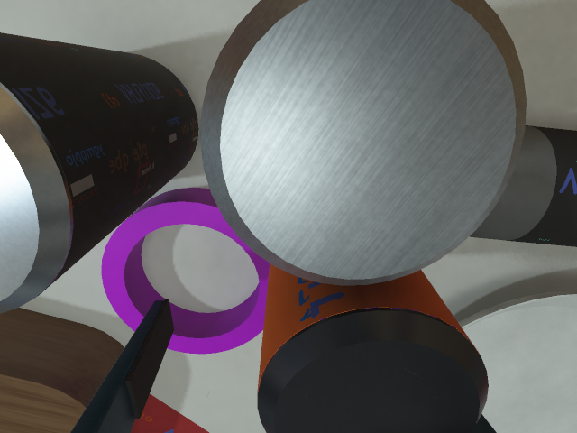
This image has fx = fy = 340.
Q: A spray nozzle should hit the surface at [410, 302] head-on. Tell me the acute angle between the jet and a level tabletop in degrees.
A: 0°
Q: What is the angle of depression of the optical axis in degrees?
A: 68°
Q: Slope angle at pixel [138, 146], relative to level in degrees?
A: 90°
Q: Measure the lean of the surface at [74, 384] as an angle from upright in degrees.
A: 0°
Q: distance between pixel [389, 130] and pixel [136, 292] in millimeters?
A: 194 millimeters
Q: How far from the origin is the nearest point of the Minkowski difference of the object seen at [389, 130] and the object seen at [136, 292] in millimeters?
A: 41 millimeters
